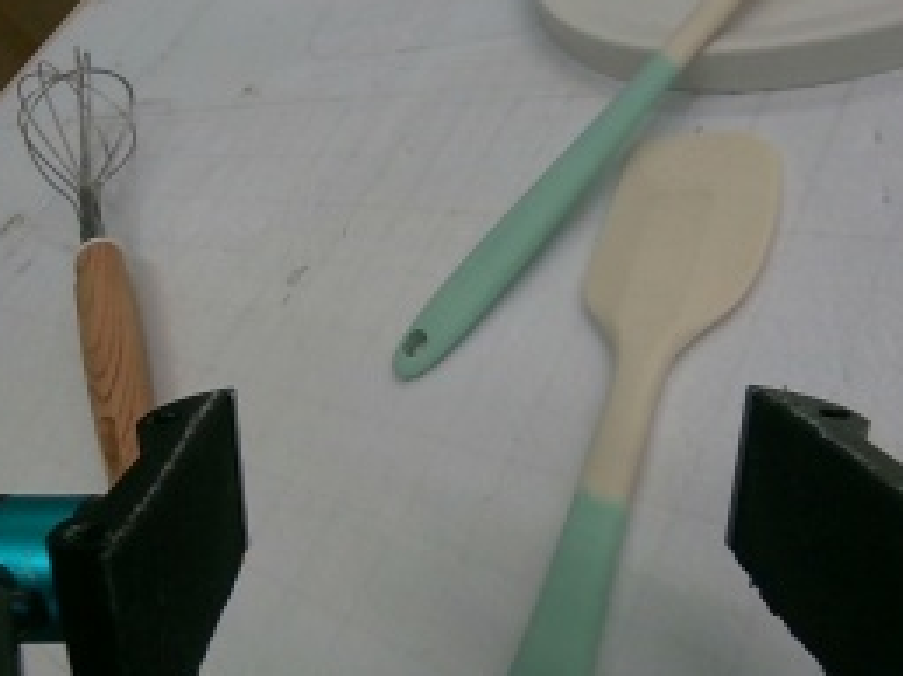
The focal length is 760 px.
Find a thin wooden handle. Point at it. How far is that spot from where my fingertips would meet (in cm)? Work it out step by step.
Where the fingertips would meet: at (469, 453), depth ≈ 11.2 cm
Thin wooden handle: at (113, 345), depth ≈ 25.0 cm
Forward = object depth − fingertip depth = 25.0 − 11.2 = 13.8 cm
Right of the fingertips ≈ -10.6 cm
Down from the fingertips ≈ -2.7 cm
Total distance = √(forward² + right² + down²) = √(13.8² + (-10.6)² + (-2.7)²) = 17.6 cm
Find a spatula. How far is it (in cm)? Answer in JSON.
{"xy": [691, 225], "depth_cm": 18.1}
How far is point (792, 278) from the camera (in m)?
0.160
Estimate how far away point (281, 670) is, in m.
0.171
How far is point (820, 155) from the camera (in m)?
0.174
